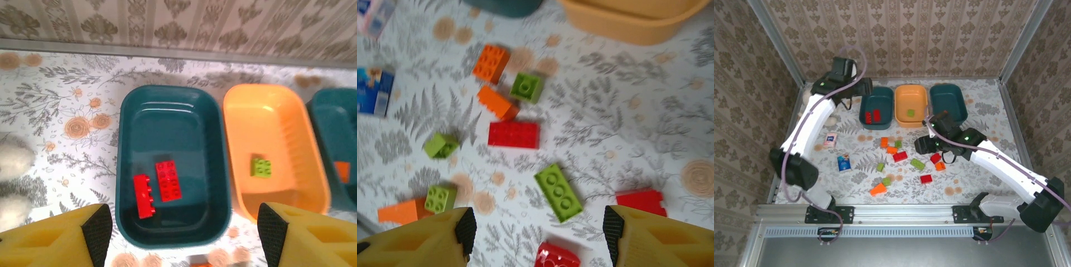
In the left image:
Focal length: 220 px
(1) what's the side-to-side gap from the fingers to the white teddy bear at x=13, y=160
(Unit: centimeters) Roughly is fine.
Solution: left: 24 cm
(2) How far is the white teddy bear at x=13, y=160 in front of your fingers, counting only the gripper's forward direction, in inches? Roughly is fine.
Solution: 7 in
